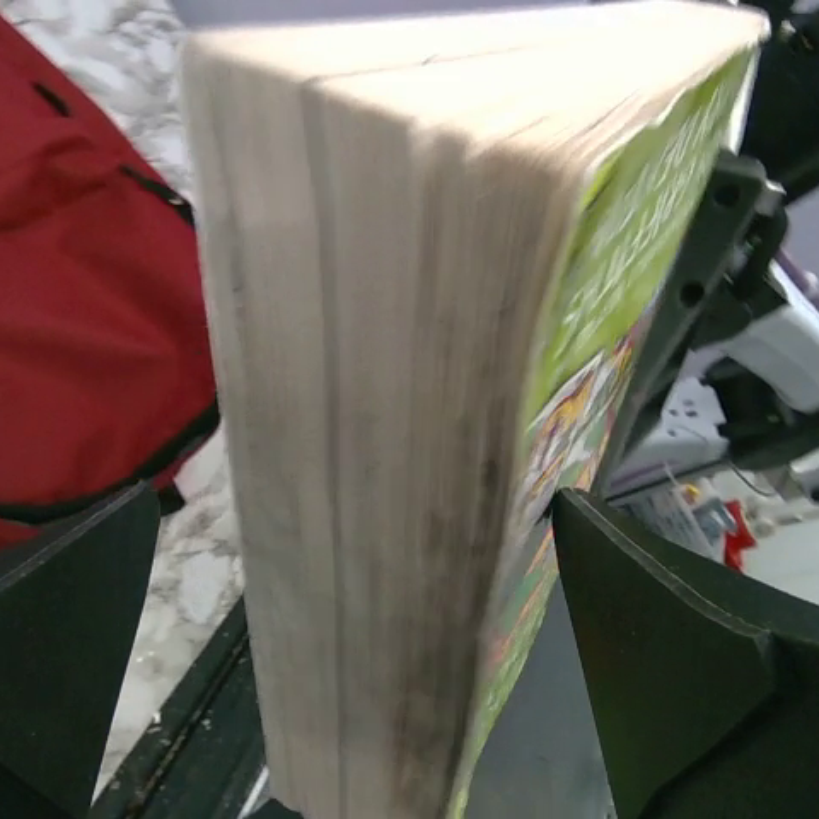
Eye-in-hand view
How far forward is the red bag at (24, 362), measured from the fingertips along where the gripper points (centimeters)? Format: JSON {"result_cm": 20}
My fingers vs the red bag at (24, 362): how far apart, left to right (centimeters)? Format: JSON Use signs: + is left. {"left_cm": 21}
